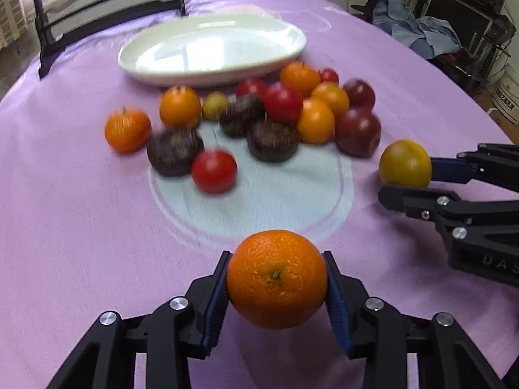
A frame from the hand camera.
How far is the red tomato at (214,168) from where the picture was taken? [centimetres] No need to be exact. around 15 centimetres
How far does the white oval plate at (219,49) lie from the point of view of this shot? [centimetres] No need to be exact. around 29 centimetres
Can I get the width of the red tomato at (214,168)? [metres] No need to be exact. around 0.03 metres
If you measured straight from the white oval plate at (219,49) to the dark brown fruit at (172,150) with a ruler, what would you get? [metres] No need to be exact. around 0.22 metres
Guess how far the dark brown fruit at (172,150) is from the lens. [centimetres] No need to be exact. around 16 centimetres
